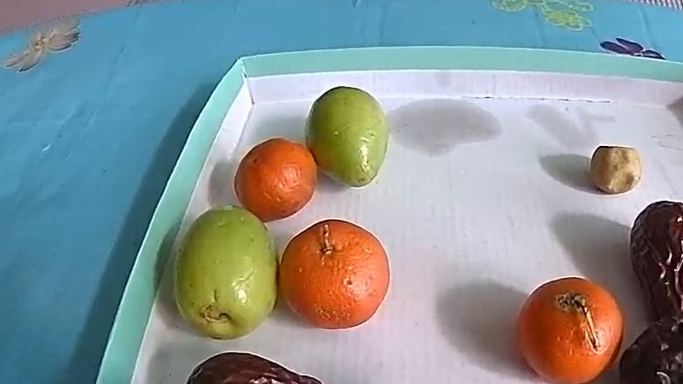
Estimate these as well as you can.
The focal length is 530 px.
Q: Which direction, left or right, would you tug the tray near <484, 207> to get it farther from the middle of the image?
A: right
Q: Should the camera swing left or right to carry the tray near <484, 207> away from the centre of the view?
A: left
